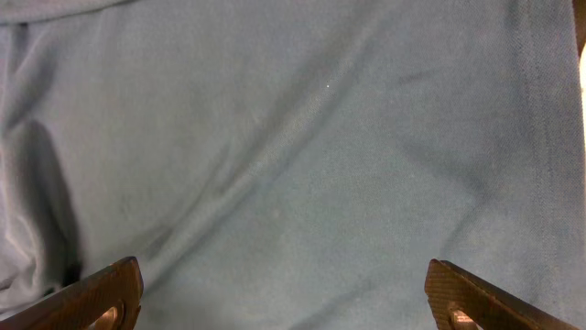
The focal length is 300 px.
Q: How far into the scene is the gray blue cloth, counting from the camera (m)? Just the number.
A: 0.230
